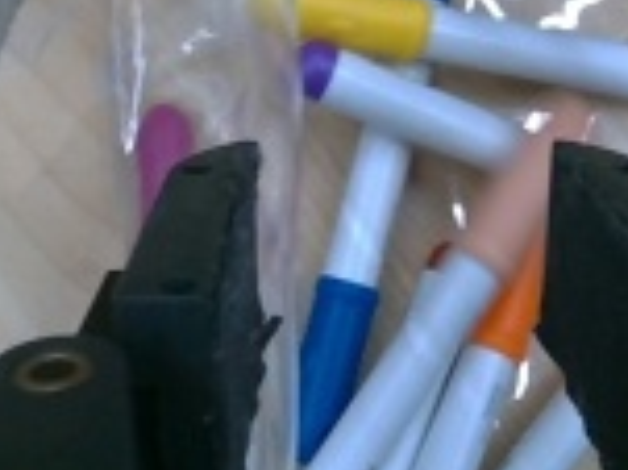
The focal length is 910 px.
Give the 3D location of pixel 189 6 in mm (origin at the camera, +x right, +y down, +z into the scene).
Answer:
(-35, -65, 252)

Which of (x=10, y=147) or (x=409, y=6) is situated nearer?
(x=409, y=6)

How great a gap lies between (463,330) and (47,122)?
125mm

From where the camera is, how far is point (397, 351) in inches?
9.24

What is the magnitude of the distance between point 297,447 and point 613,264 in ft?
0.505

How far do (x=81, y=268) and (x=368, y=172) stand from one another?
81 millimetres

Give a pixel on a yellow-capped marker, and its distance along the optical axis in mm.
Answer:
(488, 47), 232 mm

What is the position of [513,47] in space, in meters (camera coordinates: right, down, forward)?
(0.053, -0.049, 0.234)

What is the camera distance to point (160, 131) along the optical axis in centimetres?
23.5

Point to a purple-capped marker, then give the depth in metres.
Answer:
[413, 114], 0.231 metres

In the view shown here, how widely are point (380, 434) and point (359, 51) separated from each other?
9.6 cm

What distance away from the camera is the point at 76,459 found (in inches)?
2.50

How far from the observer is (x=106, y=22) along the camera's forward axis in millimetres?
251

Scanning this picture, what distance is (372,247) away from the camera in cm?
23.6

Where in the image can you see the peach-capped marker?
(530, 176)

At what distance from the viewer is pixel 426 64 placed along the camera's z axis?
0.237 meters

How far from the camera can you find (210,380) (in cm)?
7.8

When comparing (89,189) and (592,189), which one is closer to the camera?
(592,189)

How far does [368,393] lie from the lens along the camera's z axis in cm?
23.1

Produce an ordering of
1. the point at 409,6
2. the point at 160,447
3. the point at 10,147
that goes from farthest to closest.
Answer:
1. the point at 10,147
2. the point at 409,6
3. the point at 160,447
